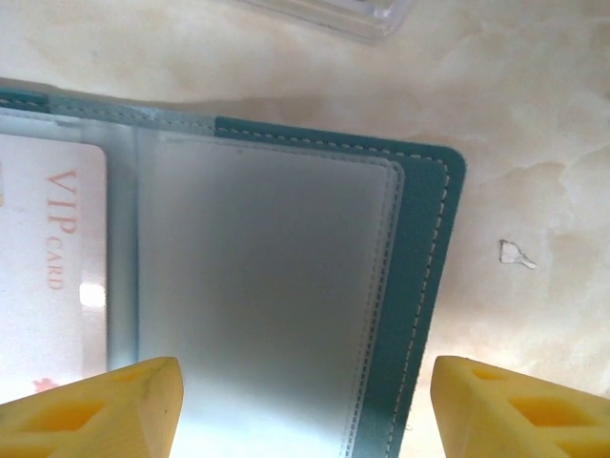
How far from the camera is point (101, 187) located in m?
0.089

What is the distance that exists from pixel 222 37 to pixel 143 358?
87 mm

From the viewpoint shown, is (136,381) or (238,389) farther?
(238,389)

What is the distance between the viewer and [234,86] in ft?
0.315

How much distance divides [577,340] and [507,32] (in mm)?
105

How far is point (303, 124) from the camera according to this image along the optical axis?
101 mm

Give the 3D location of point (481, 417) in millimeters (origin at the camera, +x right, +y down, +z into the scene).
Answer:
(33, 34, 69)

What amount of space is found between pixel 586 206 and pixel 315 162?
92 mm

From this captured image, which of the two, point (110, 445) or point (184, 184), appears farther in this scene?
point (184, 184)

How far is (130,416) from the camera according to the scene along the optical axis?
68 mm

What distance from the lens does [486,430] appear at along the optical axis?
67 millimetres

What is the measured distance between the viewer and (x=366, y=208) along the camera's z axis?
0.294 feet

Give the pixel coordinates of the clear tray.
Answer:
(324,15)

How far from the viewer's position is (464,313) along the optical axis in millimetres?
122

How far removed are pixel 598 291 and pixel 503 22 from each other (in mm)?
94

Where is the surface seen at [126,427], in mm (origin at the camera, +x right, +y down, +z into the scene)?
(-32, 35, 67)

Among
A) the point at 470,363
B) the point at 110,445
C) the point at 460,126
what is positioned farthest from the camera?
the point at 460,126

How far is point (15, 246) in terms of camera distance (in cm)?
8.9
